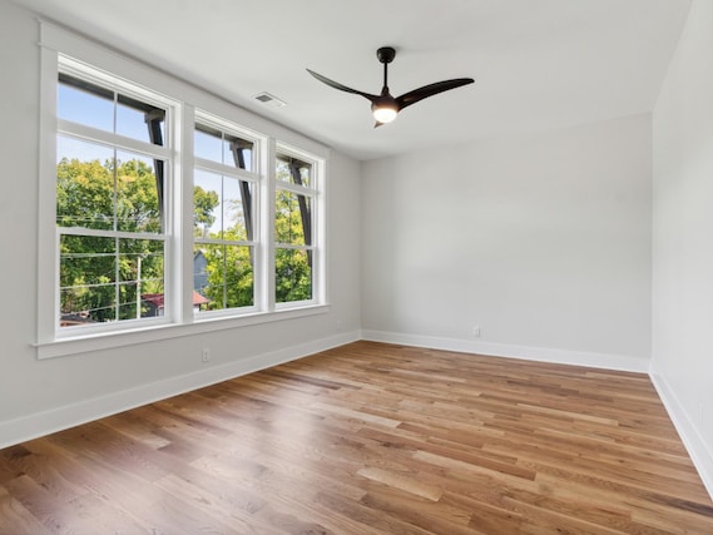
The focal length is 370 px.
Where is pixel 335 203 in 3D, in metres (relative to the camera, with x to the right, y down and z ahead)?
(-0.31, -0.95, 5.52)

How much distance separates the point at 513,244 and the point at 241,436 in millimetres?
3862

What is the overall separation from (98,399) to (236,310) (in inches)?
59.7

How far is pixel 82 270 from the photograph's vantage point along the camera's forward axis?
9.58 feet

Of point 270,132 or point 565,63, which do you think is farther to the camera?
point 270,132

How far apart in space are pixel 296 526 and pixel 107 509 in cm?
93

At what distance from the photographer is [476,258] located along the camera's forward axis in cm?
500

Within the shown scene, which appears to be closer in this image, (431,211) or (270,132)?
(270,132)

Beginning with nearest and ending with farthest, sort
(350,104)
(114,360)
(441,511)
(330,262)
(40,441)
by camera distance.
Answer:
(441,511) → (40,441) → (114,360) → (350,104) → (330,262)

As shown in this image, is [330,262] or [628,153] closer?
[628,153]

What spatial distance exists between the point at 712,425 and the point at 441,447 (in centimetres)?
146

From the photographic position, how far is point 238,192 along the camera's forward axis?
165 inches

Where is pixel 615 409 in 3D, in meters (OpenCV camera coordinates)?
(2.14, 1.17, 2.99)

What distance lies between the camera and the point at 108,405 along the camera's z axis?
116 inches

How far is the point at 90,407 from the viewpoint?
112 inches

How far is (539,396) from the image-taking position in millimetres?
3306

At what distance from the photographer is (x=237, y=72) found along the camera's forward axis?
3.31 meters

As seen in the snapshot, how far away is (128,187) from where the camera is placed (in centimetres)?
321

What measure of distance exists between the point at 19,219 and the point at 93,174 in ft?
2.11

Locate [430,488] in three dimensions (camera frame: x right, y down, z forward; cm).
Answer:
(39, 115, 192)

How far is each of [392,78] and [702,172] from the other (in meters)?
2.37

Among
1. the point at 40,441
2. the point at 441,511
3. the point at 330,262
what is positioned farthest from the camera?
the point at 330,262

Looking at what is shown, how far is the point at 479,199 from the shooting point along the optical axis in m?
5.00
